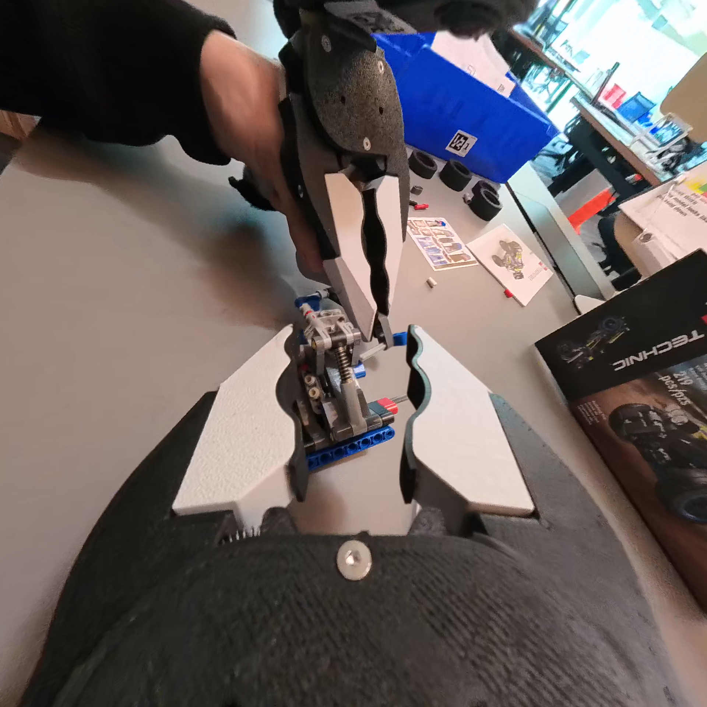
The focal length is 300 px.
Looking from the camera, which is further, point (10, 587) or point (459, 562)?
point (10, 587)

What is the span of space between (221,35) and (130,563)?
0.744 ft

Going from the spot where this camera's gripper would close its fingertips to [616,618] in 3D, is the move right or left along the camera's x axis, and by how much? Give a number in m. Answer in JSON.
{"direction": "right", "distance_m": 0.041}

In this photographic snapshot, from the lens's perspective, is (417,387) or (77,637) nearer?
(77,637)

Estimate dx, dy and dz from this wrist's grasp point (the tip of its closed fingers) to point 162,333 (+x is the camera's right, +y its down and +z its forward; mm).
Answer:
(-108, 3, 14)

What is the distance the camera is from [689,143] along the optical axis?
5.016ft

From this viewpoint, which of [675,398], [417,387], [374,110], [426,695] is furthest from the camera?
[675,398]

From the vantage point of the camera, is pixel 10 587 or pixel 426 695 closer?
pixel 426 695

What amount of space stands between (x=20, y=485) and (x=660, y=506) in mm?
416

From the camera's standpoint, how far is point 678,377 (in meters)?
0.228

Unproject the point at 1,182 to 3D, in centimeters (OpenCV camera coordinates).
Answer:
(-20.1, -9.8, 16.9)

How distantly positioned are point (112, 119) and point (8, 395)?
16.6 centimetres

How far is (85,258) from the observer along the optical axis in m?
0.169

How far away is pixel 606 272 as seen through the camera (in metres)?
2.104

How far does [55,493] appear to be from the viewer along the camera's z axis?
0.119 m

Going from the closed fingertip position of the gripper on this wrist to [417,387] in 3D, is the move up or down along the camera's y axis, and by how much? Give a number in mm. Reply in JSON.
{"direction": "down", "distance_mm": 26}

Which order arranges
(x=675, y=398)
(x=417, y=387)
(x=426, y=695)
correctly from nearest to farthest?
(x=426, y=695) < (x=417, y=387) < (x=675, y=398)

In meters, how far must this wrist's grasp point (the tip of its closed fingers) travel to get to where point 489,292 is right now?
0.253

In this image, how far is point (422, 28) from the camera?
0.432 ft

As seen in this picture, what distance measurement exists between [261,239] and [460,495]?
0.229 meters

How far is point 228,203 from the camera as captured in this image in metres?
0.237

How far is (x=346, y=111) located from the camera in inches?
5.81

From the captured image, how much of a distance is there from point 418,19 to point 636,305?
0.262 meters

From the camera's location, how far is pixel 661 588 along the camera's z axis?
0.231 metres

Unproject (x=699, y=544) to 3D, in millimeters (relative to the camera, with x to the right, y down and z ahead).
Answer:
(270, 149, 231)

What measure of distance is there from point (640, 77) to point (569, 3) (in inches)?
66.64

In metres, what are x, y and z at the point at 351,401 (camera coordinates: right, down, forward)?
(-0.001, 0.024, 0.149)
